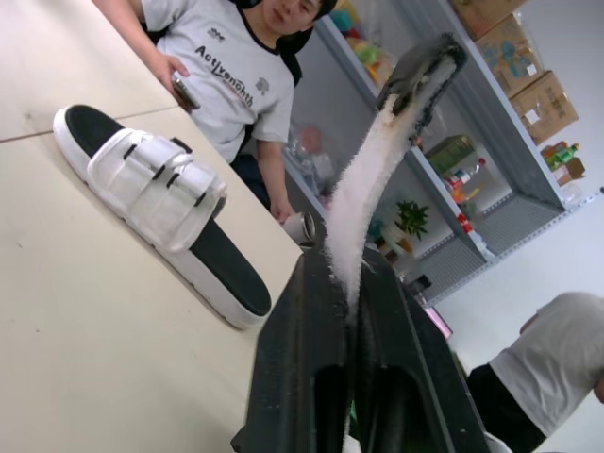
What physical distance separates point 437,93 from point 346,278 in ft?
0.13

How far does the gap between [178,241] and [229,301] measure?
73 millimetres

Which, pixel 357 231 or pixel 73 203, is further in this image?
pixel 73 203

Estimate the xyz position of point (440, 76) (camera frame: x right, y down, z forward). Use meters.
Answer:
(0.025, -0.027, 0.066)

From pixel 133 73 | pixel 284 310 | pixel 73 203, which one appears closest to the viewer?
pixel 284 310

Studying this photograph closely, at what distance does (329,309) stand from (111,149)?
0.28 meters

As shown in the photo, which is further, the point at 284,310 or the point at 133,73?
the point at 133,73

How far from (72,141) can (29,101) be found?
53mm

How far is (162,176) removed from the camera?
0.30 metres

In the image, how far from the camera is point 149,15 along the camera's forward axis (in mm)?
962

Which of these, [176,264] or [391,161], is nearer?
[391,161]

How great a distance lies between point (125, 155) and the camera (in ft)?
0.96

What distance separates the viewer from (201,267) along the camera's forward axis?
32.9cm

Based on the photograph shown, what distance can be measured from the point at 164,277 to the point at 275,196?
841 mm

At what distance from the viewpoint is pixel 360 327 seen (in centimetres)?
6.6

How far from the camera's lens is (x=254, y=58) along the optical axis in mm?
1086

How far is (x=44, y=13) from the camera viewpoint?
0.41m

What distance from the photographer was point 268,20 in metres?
1.04

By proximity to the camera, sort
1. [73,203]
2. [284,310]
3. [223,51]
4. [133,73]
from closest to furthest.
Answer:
[284,310] → [73,203] → [133,73] → [223,51]

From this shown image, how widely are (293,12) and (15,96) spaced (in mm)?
910

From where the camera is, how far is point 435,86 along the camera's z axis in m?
0.07

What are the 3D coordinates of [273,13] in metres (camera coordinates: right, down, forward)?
(-0.084, -0.594, 1.027)

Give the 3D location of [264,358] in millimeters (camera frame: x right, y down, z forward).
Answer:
(-6, 22, 61)
